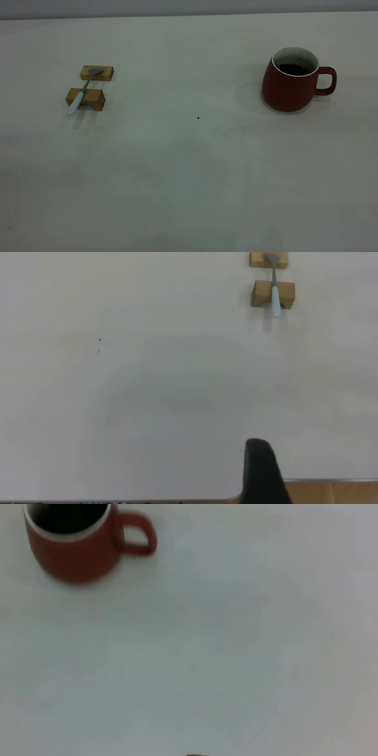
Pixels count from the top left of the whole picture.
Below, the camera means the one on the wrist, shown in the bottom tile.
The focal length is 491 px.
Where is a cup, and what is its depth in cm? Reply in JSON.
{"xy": [75, 536], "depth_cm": 44.3}
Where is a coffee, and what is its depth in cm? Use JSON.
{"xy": [68, 514], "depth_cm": 51.4}
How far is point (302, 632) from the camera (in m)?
0.485
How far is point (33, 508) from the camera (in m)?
0.487
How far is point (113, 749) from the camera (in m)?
0.453
